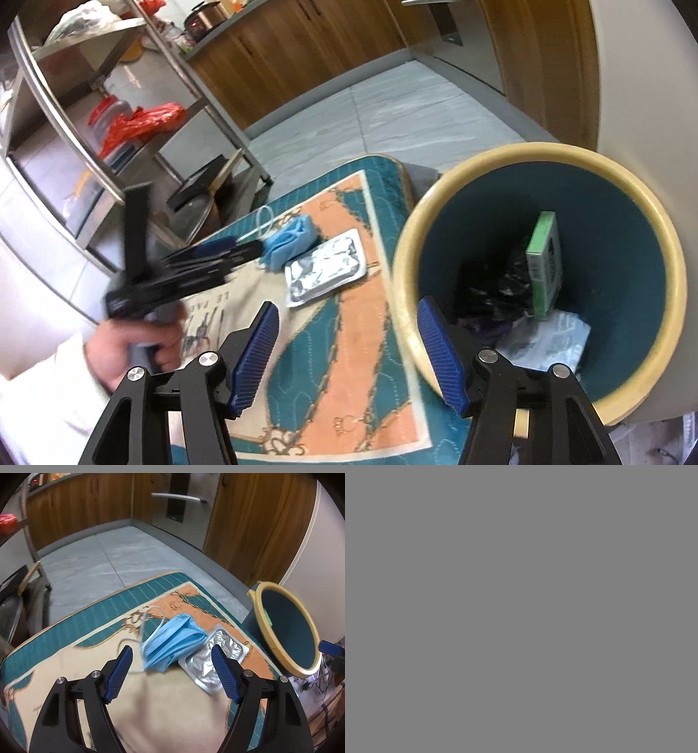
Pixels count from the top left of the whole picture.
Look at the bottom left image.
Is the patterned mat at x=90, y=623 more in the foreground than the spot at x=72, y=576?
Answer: Yes.
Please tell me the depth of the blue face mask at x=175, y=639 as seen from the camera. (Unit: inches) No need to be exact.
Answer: 6 in.
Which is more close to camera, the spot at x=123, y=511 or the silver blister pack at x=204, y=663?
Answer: The silver blister pack at x=204, y=663.
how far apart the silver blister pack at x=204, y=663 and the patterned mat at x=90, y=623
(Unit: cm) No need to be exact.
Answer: 18 cm.
